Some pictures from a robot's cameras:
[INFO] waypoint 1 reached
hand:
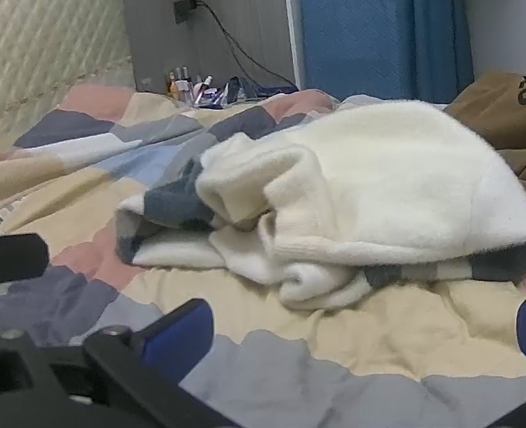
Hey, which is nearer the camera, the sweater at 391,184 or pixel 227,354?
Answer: That would be pixel 227,354.
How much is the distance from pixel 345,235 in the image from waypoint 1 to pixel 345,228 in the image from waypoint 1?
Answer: Just about 0.8 centimeters.
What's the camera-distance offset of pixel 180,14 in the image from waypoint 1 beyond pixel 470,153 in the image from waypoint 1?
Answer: Just about 154.7 centimeters.
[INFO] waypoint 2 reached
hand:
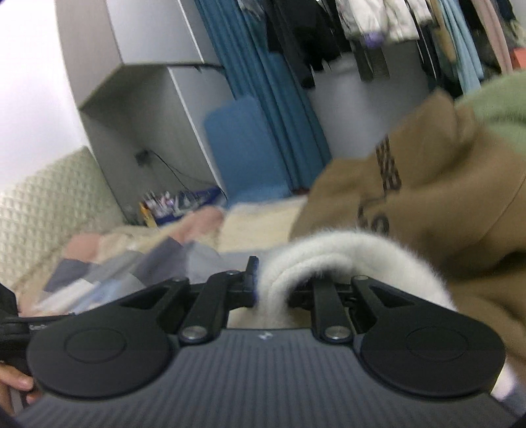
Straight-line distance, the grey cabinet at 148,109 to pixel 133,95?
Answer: It's about 19.2 centimeters.
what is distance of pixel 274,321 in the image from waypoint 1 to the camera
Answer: It's about 41.4 centimeters away.
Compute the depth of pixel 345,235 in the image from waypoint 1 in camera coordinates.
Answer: Pixel 345,235 in the image from waypoint 1 sits about 42.8 centimeters away.
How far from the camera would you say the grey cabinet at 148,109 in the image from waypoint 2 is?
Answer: Approximately 149.7 centimeters.
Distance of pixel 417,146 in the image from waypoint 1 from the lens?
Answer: About 47.8 centimeters.
